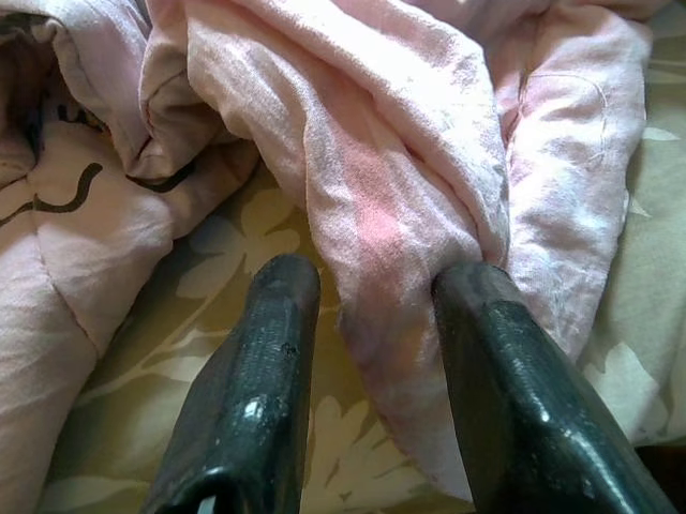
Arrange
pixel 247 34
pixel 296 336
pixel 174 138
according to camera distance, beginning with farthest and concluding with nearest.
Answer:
pixel 174 138
pixel 247 34
pixel 296 336

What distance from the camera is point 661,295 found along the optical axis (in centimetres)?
13.4

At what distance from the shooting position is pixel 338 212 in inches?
3.52

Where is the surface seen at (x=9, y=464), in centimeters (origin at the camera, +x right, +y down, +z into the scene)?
(-8.9, 5.5, 11.3)

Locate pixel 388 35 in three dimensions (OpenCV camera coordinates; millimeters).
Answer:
(12, -58, 112)

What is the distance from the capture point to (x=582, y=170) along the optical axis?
130 mm

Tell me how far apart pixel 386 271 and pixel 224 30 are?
6.6cm

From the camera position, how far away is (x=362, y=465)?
134 mm

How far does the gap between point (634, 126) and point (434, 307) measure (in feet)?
0.341

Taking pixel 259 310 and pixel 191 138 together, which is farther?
pixel 191 138

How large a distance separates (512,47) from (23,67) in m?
0.160

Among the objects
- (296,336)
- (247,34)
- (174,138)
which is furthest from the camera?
(174,138)

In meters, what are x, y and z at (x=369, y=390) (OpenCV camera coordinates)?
(0.006, 0.032, 0.100)

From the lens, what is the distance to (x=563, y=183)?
126mm

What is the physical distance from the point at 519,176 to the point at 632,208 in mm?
47

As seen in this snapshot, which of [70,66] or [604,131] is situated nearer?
[70,66]

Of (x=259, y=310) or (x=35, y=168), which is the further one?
(x=35, y=168)

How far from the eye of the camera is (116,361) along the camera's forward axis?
13.8 centimetres

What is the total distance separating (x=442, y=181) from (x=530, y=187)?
0.149ft

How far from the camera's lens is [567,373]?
0.197 ft

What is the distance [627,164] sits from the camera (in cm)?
13.6

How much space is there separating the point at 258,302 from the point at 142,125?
0.070 metres

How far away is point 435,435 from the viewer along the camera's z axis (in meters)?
0.106
